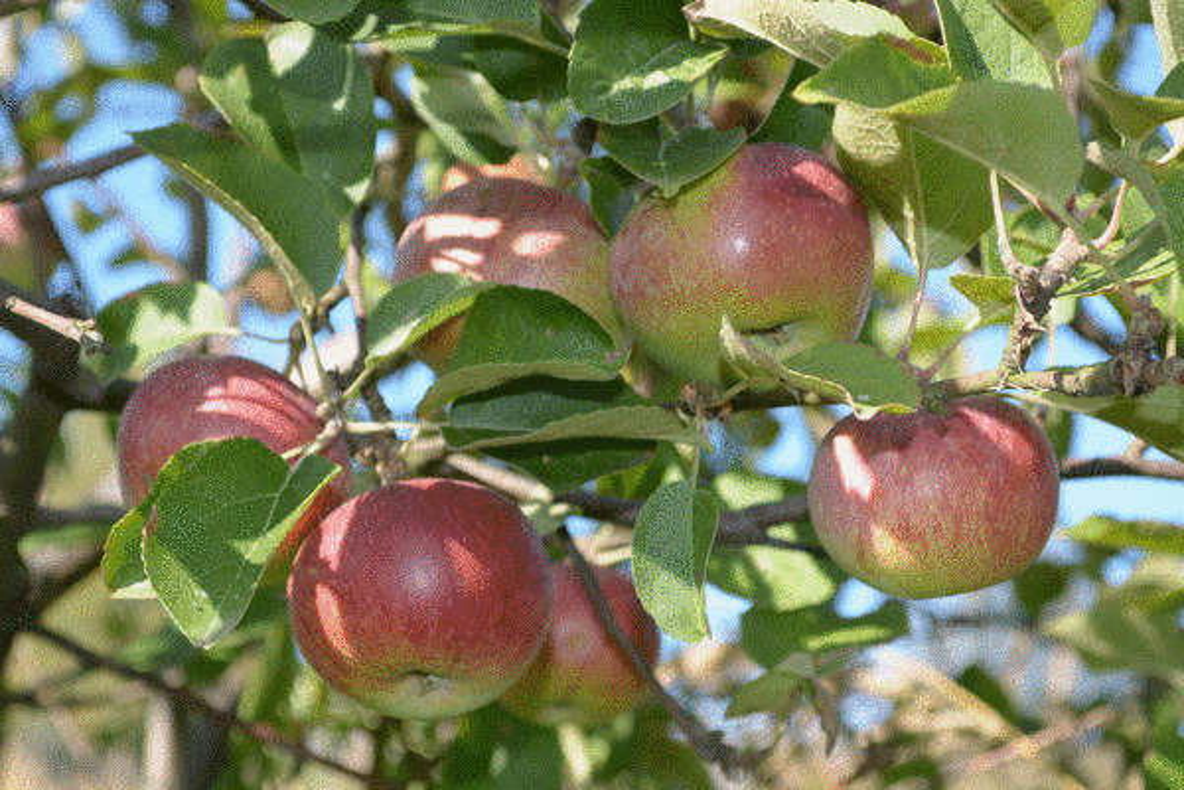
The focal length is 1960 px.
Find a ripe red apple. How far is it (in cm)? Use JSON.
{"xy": [421, 597], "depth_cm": 54.7}
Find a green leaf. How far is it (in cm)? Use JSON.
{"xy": [985, 127], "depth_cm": 45.8}
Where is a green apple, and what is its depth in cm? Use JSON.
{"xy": [744, 259], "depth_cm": 55.2}
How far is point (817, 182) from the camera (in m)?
0.56
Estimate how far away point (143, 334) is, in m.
0.61
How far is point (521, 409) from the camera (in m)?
0.60
